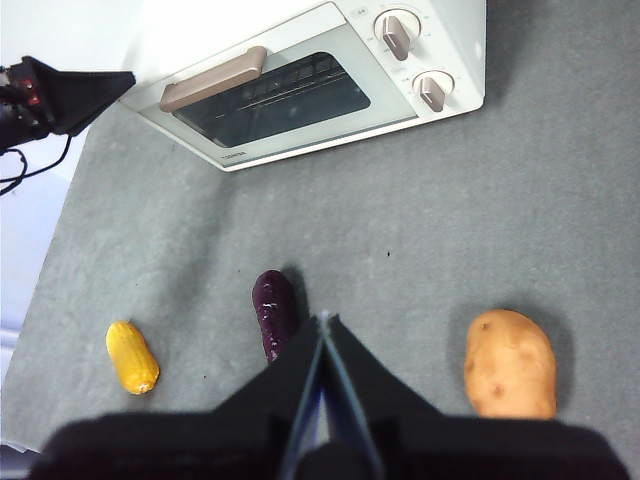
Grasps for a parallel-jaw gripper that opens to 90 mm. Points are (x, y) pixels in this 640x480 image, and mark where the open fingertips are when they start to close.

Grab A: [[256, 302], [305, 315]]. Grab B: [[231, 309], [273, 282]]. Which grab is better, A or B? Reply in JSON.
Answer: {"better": "A", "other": "finger_hits_object"}

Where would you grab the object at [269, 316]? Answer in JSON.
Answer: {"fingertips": [[252, 314], [309, 304]]}

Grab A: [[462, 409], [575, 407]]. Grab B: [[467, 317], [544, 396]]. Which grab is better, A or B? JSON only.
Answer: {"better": "A", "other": "finger_hits_object"}

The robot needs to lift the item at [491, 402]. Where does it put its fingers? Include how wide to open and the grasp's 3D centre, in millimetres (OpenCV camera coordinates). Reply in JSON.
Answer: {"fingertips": [[456, 362], [571, 359]], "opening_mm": 85, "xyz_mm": [141, 95, 350]}

